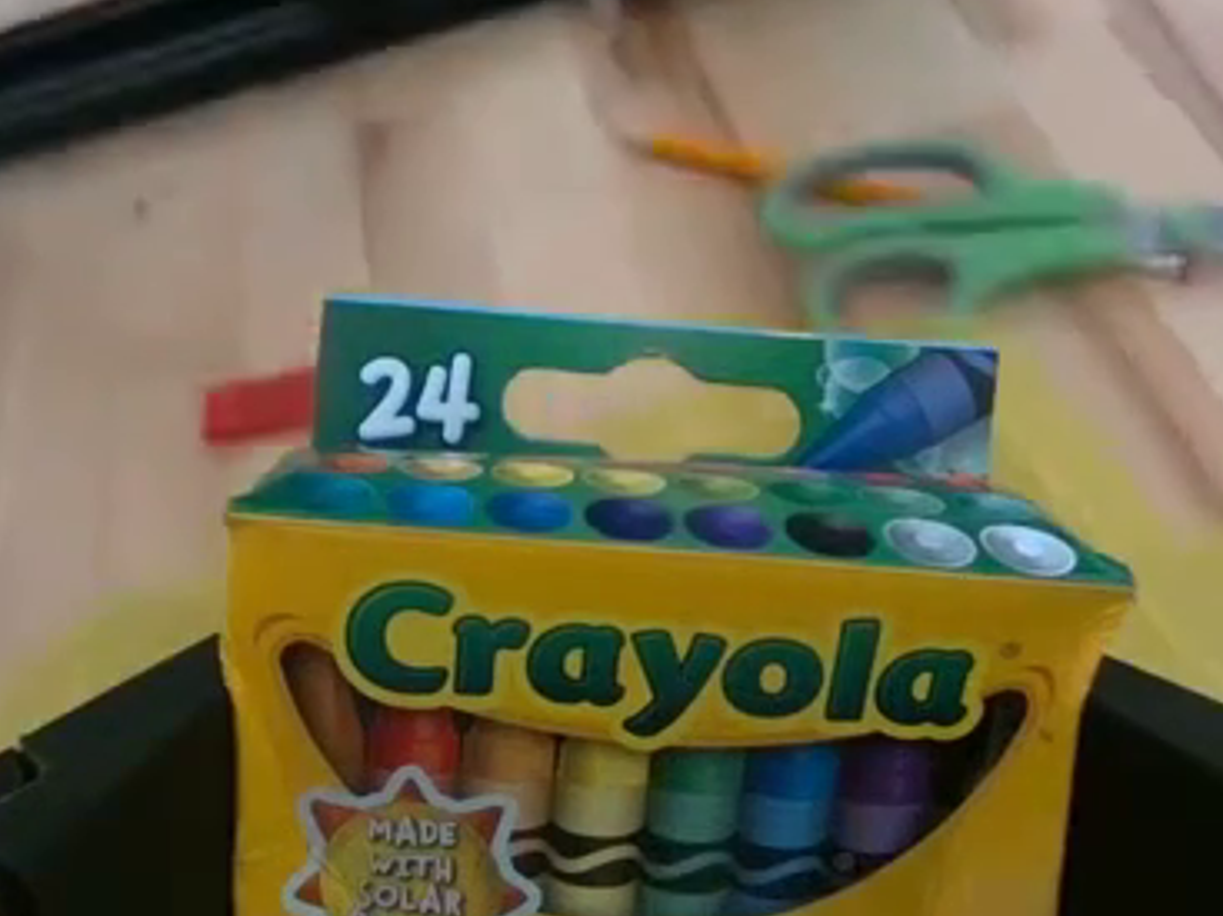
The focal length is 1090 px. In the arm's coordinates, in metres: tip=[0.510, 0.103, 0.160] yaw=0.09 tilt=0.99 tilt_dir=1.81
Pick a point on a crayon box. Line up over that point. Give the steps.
Crayon box: pixel (674, 714)
Spot straight below the gripper: (636, 653)
Error right in the image ≈ 0.005 m
Error up in the image ≈ -0.013 m
Image right, in the arm's axes = (cos(yaw), sin(yaw)) = (cos(0.09), sin(0.09)) = (0.996, 0.090)
Image up, in the arm's axes = (-sin(yaw), cos(yaw)) = (-0.090, 0.996)
Move = error right × image right + error up × image up = 0.005 × (0.996, 0.090) + (-0.013) × (-0.090, 0.996) = (0.006, -0.012) m
Goal = tip + move = (0.510, 0.103) + (0.006, -0.012) = (0.516, 0.091) m
Distance to move = √(0.006² + (-0.012)²) = 0.013 m
Lined up before the move (within 0.02 m)? 0.013 < 0.02, so yes
